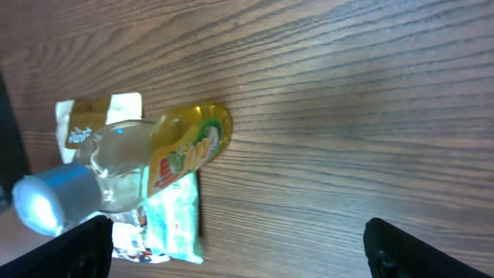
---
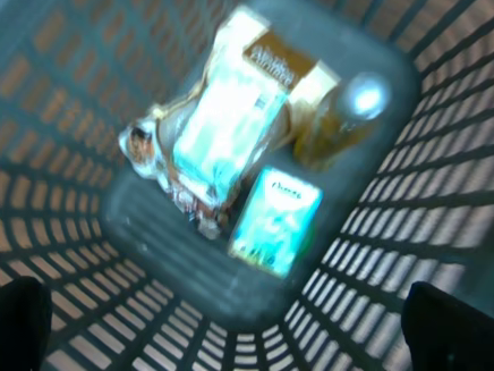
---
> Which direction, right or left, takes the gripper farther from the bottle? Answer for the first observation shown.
right
